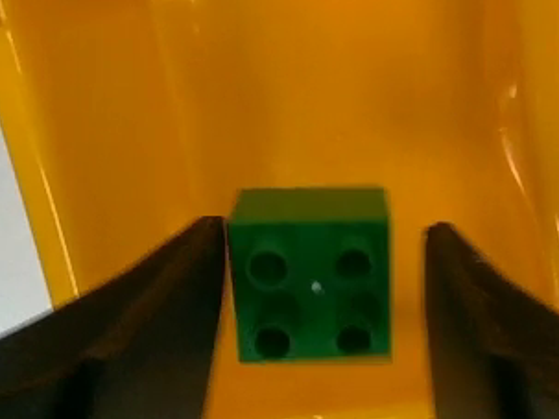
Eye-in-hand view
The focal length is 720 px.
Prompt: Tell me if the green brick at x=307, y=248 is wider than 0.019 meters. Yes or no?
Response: Yes.

